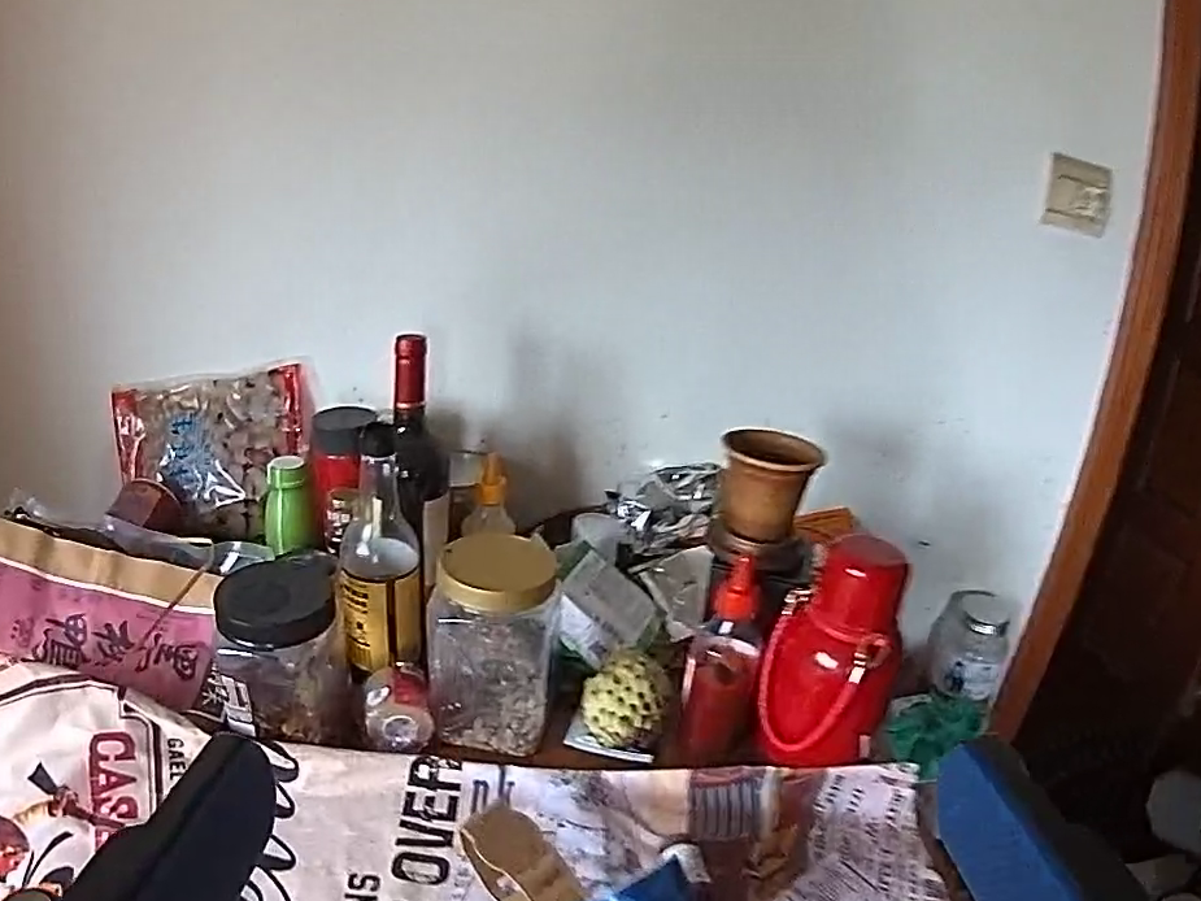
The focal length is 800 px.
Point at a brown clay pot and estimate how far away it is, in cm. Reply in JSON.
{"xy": [774, 479], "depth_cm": 61.2}
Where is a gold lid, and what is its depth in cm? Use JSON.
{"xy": [500, 569], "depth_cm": 58.2}
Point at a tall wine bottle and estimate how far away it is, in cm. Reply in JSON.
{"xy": [413, 434], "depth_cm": 64.6}
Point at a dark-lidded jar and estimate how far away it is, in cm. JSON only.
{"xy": [281, 648], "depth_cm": 51.0}
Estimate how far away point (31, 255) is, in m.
0.691
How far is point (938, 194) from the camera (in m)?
0.735
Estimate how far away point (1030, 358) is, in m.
0.820
